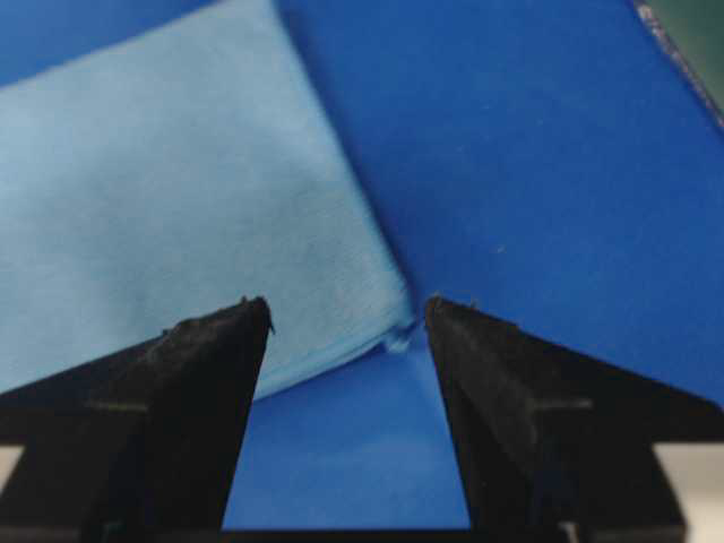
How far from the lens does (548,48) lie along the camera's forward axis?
11.89 inches

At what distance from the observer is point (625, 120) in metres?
0.293

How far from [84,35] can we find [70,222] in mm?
87

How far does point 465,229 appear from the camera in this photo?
0.276 meters

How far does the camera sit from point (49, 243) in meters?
0.263

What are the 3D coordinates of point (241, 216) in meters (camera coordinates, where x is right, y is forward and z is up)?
(-0.043, 0.270, 0.024)

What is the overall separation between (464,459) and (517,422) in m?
0.032

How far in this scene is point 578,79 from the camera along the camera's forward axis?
298mm

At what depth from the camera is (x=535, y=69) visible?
29.9 cm

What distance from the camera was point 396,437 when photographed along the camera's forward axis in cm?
25.6

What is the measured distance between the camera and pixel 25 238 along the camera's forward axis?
0.262 meters

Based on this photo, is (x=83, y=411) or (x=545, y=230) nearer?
(x=83, y=411)

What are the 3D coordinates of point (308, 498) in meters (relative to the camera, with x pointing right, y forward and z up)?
(-0.017, 0.251, -0.074)

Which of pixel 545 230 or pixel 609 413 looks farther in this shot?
pixel 545 230

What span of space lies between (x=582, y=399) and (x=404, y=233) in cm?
18.6

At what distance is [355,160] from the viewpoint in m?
0.283

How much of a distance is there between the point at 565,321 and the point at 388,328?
0.215 feet

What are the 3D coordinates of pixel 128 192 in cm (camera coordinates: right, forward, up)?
(-8.4, 27.1, 3.3)

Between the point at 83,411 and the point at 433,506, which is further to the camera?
the point at 433,506

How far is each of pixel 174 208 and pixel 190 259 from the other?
0.021m

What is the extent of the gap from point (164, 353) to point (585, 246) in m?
0.206
